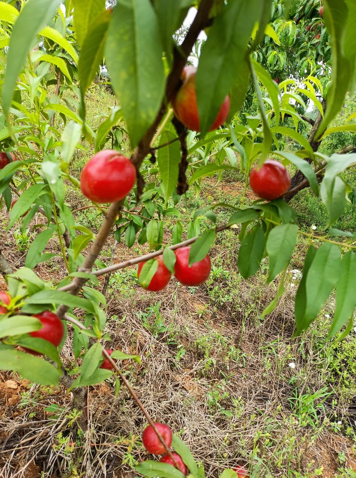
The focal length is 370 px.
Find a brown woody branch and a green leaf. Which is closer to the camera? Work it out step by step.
Brown woody branch: at (127, 386), depth: about 55.4 cm
Green leaf: at (263, 118), depth: about 32.7 cm
Depths: 32.7 < 55.4
Answer: green leaf
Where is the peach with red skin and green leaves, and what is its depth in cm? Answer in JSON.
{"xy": [191, 103], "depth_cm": 29.2}
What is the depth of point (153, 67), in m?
0.24
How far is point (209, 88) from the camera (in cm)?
26.1
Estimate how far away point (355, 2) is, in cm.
31.6
